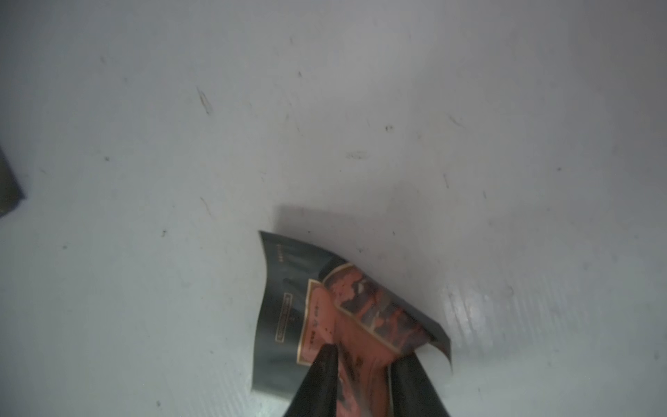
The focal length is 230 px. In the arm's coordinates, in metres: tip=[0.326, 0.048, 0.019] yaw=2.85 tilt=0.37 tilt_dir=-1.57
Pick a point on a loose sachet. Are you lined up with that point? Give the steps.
Loose sachet: at (325, 306)
Going straight down, the gripper lands at: (353, 348)
Gap right in the image ≈ -0.010 m
Gap up in the image ≈ 0.021 m
Image right, in the arm's axes = (cos(yaw), sin(yaw)) = (cos(2.85), sin(2.85)) = (-0.958, 0.287)
Image up, in the arm's axes = (-sin(yaw), cos(yaw)) = (-0.287, -0.958)
Move = gap right × image right + gap up × image up = -0.010 × (-0.958, 0.287) + 0.021 × (-0.287, -0.958) = (0.004, -0.023) m
Target = tip + move = (0.326, 0.048) + (0.004, -0.023) = (0.330, 0.025) m
Length of the move = √(0.004² + (-0.023)²) = 0.023 m
Lined up (within 0.02 m)? 0.023 ≥ 0.02, so no
